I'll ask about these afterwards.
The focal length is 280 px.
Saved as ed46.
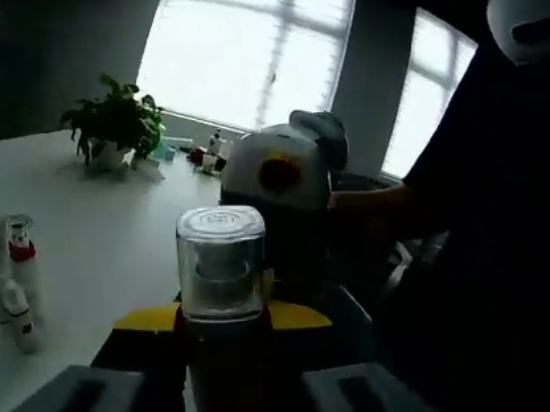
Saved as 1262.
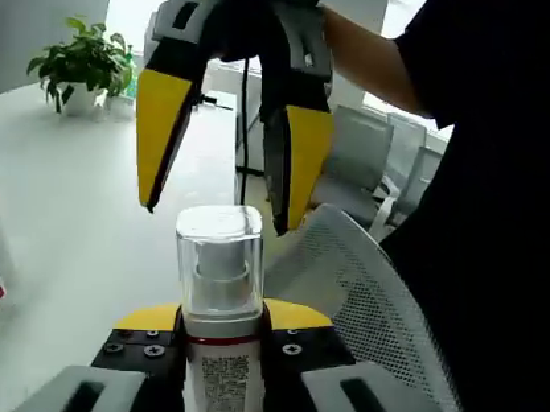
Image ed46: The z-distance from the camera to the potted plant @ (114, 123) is 84 centimeters.
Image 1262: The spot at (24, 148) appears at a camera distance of 49 centimeters.
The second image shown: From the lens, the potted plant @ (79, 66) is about 66 centimeters away.
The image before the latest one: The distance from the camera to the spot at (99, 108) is 82 centimeters.
